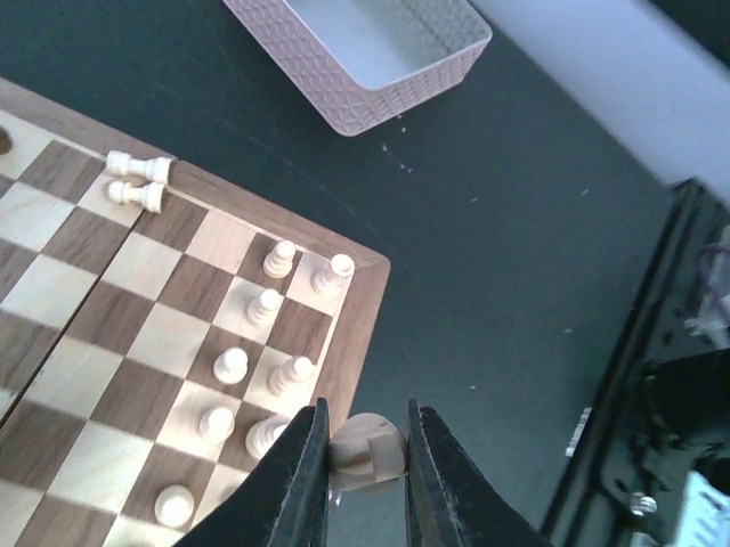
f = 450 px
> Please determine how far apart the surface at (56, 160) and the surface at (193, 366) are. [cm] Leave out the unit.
13.3
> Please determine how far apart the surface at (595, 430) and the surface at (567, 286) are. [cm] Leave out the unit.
11.6
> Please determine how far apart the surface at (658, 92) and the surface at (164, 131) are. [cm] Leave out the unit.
50.3
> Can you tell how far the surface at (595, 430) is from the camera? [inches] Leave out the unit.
12.8
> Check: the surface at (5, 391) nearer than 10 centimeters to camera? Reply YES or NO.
NO
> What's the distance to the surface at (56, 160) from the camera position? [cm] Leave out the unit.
23.5
